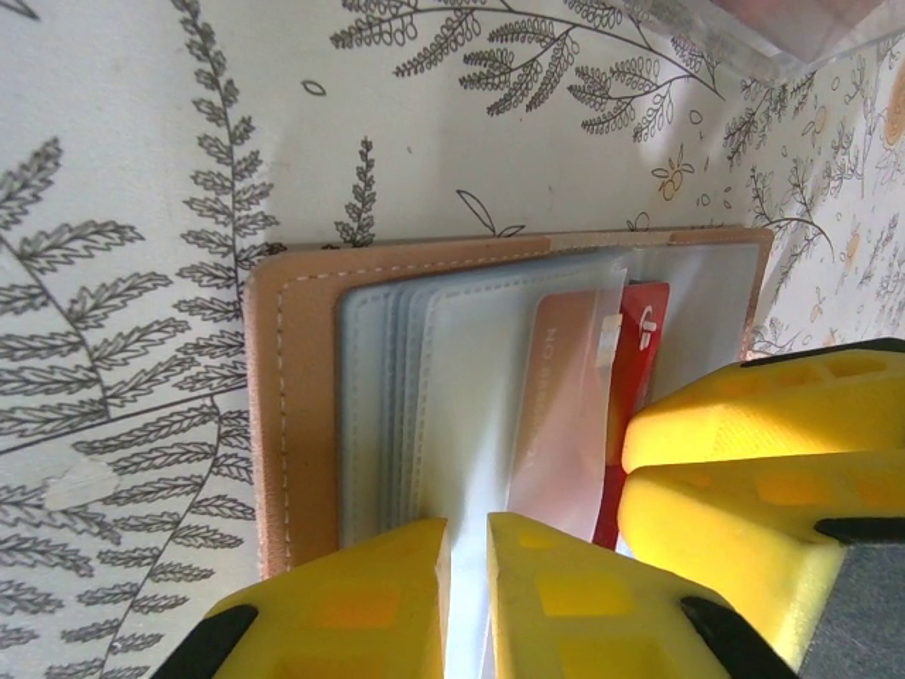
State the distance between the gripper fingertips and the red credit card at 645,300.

roughly 6.7 cm

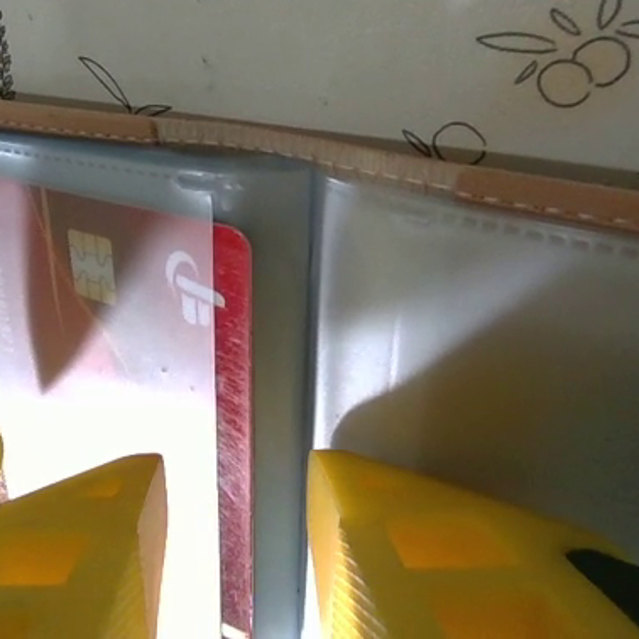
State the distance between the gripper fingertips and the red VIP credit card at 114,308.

roughly 3.1 cm

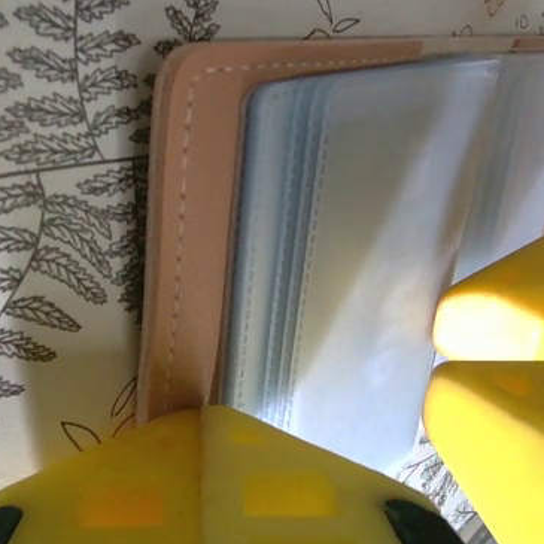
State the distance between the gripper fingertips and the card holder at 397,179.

roughly 5.5 cm

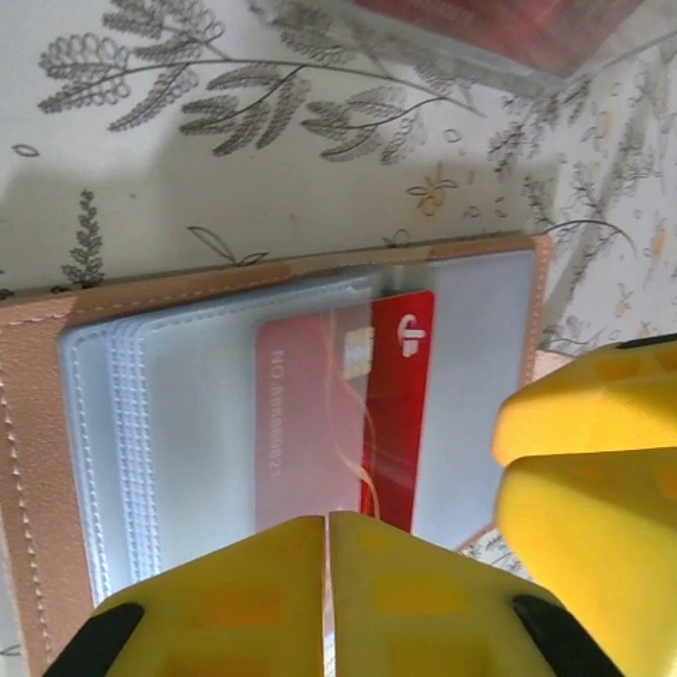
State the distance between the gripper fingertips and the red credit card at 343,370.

roughly 3.6 cm

